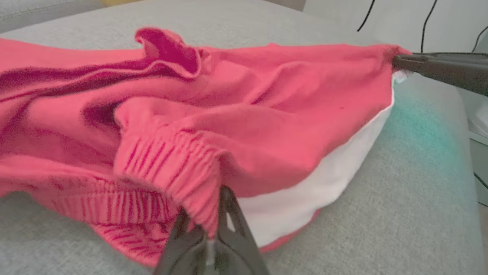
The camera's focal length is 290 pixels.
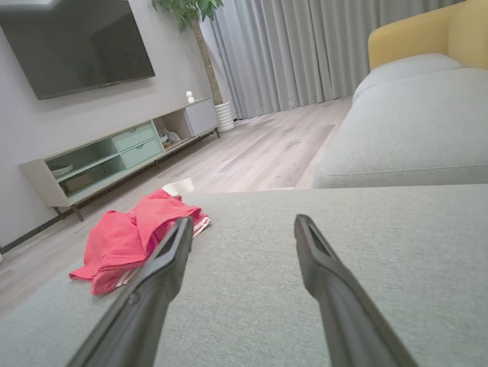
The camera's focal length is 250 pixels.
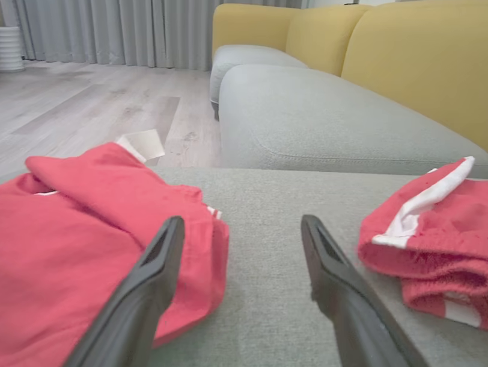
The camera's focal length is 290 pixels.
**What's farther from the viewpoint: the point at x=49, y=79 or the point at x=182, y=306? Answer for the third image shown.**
point at x=49, y=79

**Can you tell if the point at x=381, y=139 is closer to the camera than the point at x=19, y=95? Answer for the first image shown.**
No

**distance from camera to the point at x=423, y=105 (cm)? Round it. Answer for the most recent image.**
93

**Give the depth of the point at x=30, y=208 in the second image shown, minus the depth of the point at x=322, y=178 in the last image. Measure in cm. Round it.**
147

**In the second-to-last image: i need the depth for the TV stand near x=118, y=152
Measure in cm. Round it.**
210

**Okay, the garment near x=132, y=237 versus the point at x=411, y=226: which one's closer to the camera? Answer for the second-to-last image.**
point at x=411, y=226

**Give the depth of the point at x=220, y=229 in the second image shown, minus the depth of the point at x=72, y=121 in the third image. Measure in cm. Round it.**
-121

